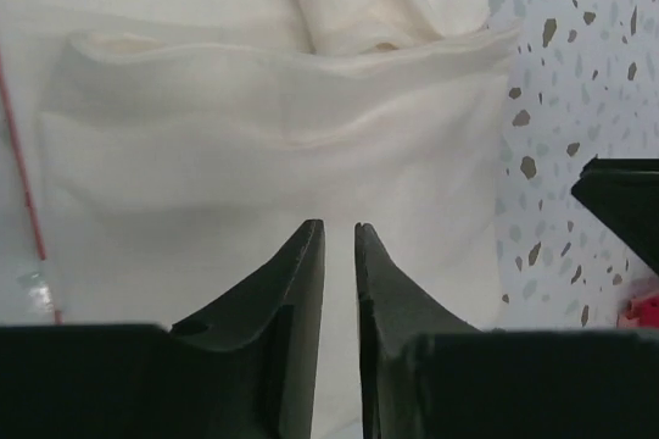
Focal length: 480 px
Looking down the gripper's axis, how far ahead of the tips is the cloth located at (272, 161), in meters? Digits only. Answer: 0.06
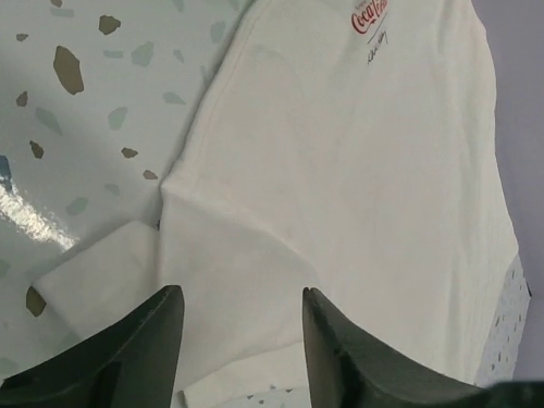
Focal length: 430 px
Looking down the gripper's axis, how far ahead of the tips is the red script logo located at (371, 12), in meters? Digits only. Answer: 0.32
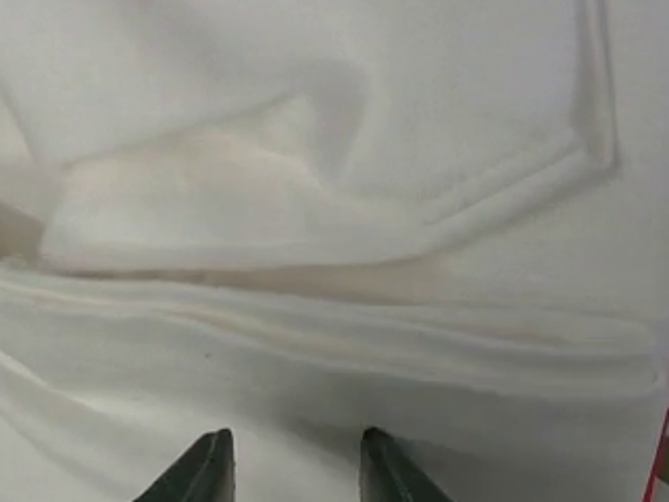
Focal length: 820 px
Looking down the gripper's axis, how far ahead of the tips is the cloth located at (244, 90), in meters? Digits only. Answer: 0.04
